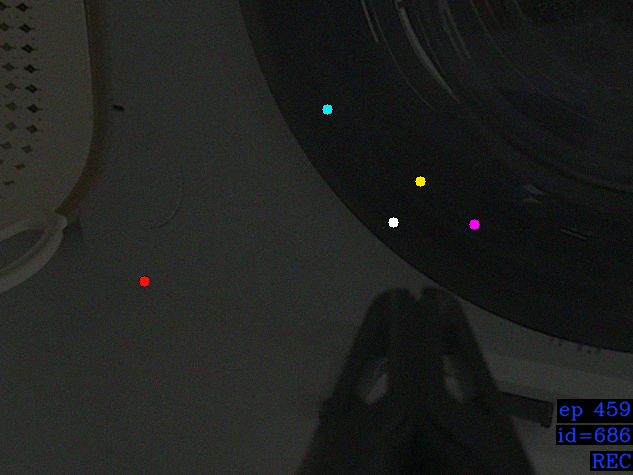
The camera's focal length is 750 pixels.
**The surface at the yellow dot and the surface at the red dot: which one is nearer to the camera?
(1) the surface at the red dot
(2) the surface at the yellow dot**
2

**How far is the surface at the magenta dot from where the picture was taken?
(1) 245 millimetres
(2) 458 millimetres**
2

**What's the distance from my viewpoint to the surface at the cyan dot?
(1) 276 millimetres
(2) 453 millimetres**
2

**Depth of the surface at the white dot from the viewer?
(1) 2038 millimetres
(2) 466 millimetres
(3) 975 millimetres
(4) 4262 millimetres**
2

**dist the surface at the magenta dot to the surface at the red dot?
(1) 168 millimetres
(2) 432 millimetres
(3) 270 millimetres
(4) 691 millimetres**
3

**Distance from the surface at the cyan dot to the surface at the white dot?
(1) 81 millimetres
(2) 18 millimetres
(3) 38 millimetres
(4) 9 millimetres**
1

